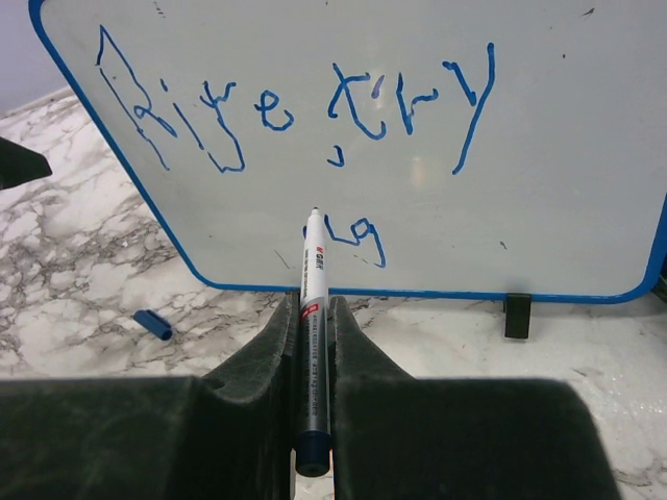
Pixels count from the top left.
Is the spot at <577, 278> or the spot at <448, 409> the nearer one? the spot at <448, 409>
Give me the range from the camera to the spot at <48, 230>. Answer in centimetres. 48.3 cm
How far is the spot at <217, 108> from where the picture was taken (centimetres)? 21.5 cm
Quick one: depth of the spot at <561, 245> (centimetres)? 20.9 cm
